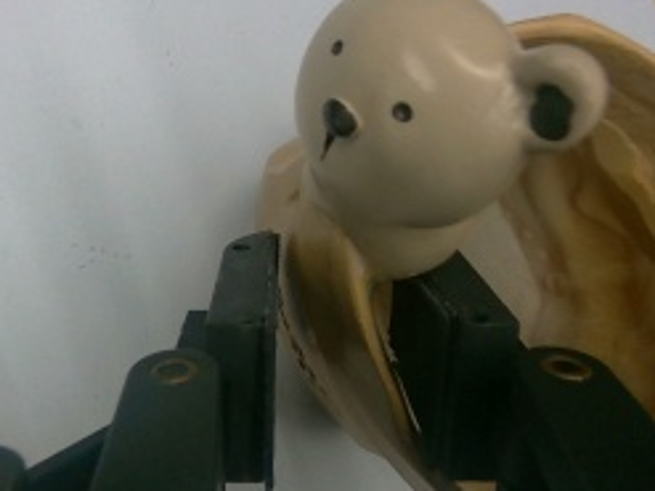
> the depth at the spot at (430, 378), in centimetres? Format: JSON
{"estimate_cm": 8.1}
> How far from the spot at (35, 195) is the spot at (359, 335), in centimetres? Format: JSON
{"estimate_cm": 9.2}
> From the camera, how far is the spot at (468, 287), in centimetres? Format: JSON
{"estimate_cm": 8.4}
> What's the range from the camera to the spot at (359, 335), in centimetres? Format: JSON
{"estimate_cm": 8.4}
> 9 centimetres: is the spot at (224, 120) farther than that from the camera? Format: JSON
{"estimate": true}
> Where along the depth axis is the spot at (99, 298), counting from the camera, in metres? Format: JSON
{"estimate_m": 0.134}
